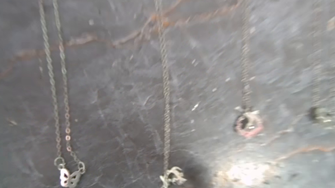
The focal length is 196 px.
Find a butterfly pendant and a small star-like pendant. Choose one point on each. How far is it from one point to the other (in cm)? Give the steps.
Butterfly pendant: at (70, 179), depth: about 10.5 cm
Small star-like pendant: at (172, 179), depth: about 11.4 cm
Offset across the image: about 5.5 cm
Depth offset = 11.4 - 10.5 = 0.9 cm
Straight-line distance = sqrt(offset across the image^2 + depth offset^2) = sqrt(5.5^2 + 0.9^2) = 5.6 cm
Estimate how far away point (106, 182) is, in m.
0.109
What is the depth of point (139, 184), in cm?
11.2
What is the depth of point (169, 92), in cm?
11.0
